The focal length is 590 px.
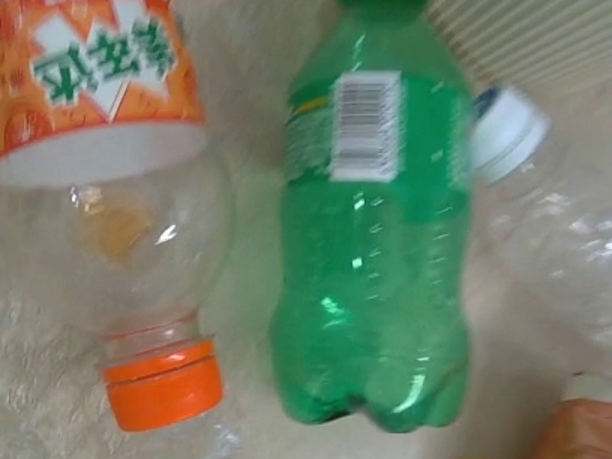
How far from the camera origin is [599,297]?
0.224m

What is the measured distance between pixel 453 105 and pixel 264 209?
2.92 inches

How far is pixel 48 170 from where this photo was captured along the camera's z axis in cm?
14.1

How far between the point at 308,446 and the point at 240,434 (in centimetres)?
2.5

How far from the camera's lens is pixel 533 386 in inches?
9.49

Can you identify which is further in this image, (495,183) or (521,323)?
(521,323)

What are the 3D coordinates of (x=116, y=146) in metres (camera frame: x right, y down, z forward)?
(-0.045, -0.019, 0.140)

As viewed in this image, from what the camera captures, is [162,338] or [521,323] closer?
[162,338]

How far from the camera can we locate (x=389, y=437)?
0.698 feet

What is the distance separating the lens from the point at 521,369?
9.45 inches

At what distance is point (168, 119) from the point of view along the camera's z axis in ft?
0.475

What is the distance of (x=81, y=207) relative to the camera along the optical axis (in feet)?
0.482

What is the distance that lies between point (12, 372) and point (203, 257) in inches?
2.76

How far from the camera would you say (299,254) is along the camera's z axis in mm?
169

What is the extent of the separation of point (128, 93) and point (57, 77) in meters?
0.015

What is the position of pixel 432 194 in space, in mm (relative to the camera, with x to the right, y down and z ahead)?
(36, -10, 166)

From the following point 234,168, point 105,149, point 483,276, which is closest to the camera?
point 105,149

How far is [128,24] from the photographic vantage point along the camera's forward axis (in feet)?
0.462

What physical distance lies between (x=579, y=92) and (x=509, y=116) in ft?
0.326

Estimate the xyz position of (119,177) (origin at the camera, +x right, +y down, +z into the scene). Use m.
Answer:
(-0.046, -0.013, 0.146)

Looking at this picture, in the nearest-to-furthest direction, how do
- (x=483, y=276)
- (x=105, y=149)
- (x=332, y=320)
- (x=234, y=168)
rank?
(x=105, y=149) → (x=332, y=320) → (x=234, y=168) → (x=483, y=276)

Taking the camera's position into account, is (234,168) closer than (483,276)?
Yes

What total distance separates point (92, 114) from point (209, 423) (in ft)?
0.351
